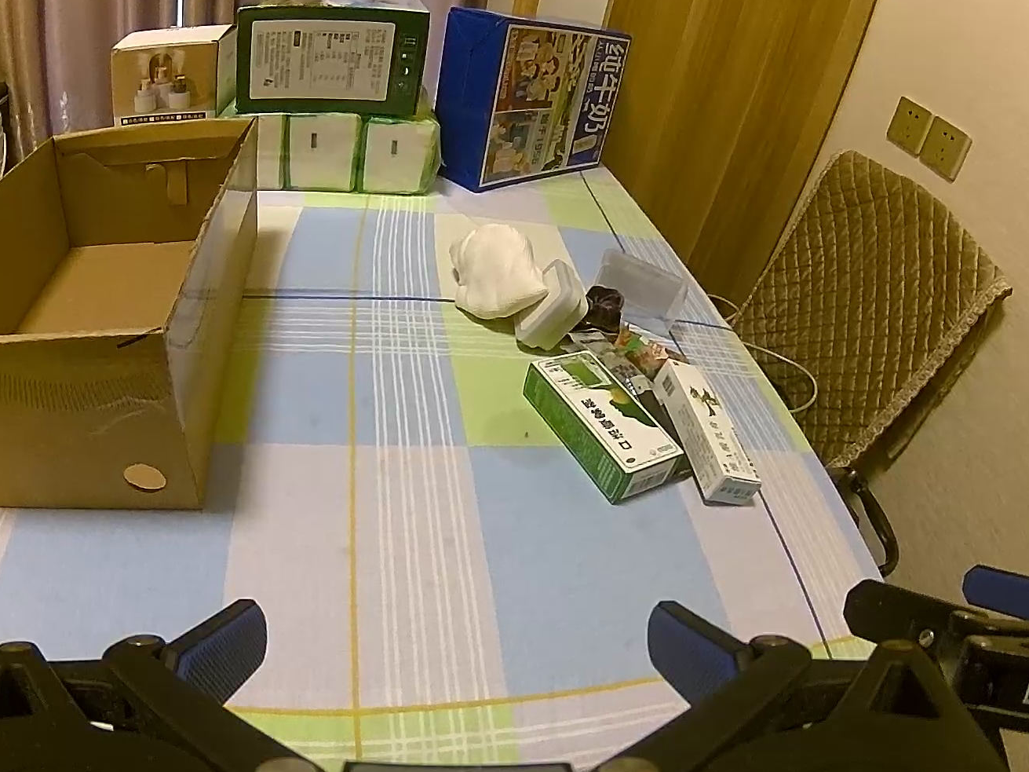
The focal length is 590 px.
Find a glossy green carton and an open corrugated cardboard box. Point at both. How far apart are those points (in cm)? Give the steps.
Glossy green carton: at (600, 424), depth: about 38.4 cm
Open corrugated cardboard box: at (59, 342), depth: about 21.7 cm
Difference in the image plane: about 27.7 cm
Depth difference = 38.4 - 21.7 = 16.7 cm
Total distance = sqrt(difference in the image plane^2 + depth difference^2) = sqrt(27.7^2 + 16.7^2) = 32.3 cm
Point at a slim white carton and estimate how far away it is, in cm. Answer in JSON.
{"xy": [714, 436], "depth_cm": 39.9}
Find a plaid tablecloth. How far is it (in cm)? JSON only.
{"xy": [396, 530], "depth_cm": 34.1}
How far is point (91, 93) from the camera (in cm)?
118.5
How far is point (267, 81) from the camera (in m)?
0.510
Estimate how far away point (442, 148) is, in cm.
66.7
